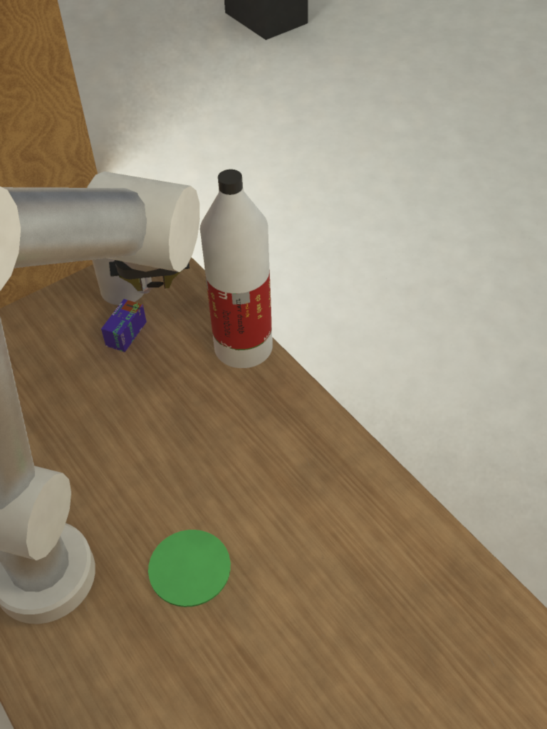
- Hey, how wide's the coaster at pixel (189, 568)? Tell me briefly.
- Probably around 100 millimeters.
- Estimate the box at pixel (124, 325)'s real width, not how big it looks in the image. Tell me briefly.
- My estimate is 49 millimeters.
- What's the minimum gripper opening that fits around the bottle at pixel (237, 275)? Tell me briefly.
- I'd say 85 millimeters.
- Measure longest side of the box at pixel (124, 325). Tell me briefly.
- About 80 millimeters, I think.
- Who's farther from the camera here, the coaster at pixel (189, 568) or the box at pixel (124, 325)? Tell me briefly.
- It's the box.
